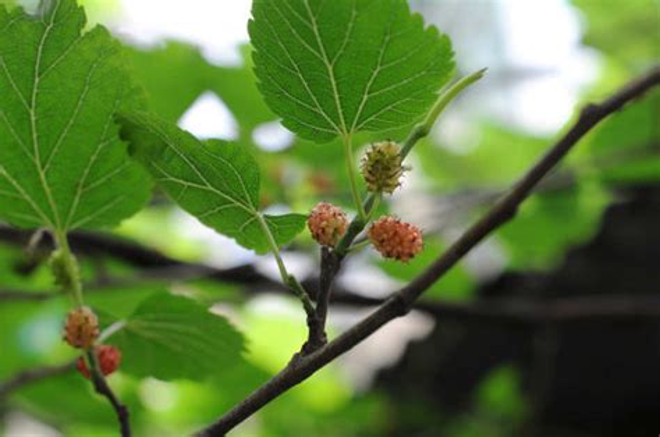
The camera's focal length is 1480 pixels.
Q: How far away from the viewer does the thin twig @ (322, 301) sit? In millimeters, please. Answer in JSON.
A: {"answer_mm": 317}
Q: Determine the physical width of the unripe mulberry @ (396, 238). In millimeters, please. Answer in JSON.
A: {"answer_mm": 8}
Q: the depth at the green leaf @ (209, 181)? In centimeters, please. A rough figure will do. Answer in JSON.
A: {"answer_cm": 34}
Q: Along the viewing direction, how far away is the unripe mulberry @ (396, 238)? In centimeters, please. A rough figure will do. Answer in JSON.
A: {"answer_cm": 32}
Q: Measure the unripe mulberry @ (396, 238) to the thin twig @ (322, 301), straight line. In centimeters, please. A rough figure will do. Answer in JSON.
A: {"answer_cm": 2}
